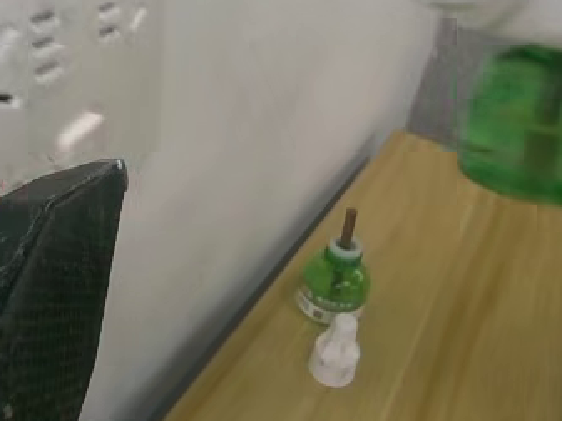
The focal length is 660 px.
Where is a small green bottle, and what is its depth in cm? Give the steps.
Location: (335, 288)
Edge pixels: (324, 322), (356, 211)
Size in pixels = sqrt((356 - 324)**2 + (322 - 211)**2) = 116 px
Real size ~ 7.1 cm
Depth = focal length * real size / size in pixels = 660 * 7.1 / 116 = 40.4 cm
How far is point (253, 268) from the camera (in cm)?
43.3
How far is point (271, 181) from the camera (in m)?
0.407
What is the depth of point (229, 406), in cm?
34.4
